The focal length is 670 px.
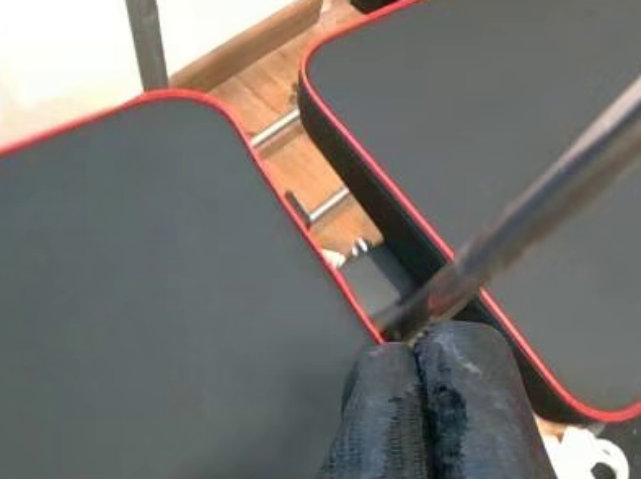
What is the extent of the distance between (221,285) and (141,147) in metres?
0.09

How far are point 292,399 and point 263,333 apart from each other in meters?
0.04

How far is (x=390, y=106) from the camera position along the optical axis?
42.7 cm

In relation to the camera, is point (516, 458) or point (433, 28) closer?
point (516, 458)

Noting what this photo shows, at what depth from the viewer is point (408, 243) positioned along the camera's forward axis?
398mm

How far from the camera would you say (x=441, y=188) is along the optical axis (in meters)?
0.40

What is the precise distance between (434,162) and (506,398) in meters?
0.34

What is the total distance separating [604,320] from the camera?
14.88 inches

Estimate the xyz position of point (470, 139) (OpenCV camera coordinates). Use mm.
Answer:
(98, -65, 421)

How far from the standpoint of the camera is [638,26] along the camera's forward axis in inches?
19.11

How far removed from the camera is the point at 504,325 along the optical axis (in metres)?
0.36

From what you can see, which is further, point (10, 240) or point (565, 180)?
point (10, 240)

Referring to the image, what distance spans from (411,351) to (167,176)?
0.972 feet

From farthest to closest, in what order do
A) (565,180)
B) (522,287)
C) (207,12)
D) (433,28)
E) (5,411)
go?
(207,12) → (433,28) → (522,287) → (5,411) → (565,180)

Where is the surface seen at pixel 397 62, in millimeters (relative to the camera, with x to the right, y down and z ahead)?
(53, -120, 444)

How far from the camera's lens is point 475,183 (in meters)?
0.41

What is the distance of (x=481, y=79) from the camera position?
445mm

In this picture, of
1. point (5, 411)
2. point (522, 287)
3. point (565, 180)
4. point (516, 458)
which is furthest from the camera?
point (522, 287)

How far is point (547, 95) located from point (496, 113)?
4.4 cm

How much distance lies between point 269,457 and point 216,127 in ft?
0.62

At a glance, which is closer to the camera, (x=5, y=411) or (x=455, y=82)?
(x=5, y=411)

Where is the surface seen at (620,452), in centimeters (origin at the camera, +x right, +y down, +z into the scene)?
(38.3, 27.2, 79.9)

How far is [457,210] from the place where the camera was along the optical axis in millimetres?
396
